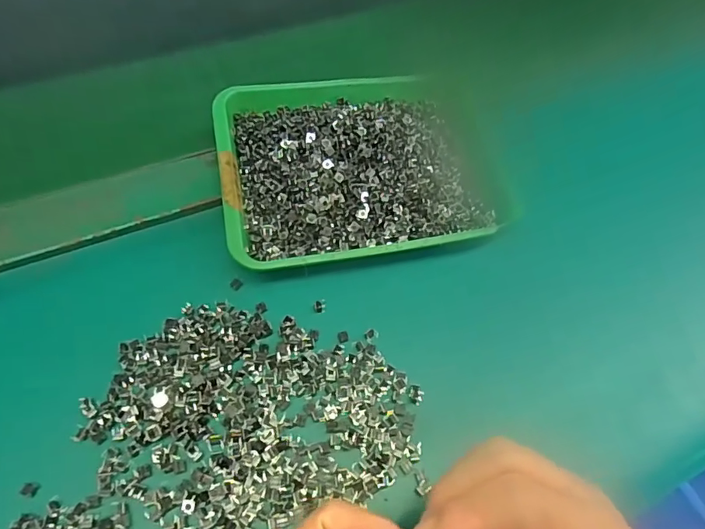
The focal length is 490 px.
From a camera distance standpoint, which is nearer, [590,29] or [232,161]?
[232,161]

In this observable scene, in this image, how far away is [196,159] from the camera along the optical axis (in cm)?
39.6

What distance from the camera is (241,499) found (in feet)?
0.863

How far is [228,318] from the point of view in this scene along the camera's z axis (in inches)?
12.64

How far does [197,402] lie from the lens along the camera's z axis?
28.9cm

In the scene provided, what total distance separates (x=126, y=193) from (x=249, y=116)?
115 millimetres

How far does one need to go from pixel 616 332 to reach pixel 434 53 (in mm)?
1621

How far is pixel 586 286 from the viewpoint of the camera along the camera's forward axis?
0.380m

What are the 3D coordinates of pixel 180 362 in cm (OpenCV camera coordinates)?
(-10.5, 6.0, 30.3)

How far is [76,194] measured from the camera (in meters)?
0.364

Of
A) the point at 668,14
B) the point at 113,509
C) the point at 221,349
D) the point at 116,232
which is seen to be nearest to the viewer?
the point at 113,509

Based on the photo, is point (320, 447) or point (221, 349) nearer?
point (320, 447)

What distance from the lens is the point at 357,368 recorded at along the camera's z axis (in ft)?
1.011

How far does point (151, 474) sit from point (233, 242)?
147 mm

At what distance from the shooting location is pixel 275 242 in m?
0.346

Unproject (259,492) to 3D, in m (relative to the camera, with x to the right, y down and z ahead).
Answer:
(-0.050, 0.123, 0.266)

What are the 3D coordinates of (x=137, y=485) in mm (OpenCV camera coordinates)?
(-115, 119, 265)

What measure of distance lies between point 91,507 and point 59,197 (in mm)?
218

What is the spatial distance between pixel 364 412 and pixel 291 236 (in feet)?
0.431

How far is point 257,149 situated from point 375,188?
9.6 centimetres

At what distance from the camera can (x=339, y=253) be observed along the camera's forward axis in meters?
0.337

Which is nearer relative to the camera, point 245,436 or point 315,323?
point 245,436

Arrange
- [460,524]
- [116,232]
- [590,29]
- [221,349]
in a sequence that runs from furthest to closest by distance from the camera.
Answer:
[590,29] > [116,232] > [221,349] > [460,524]
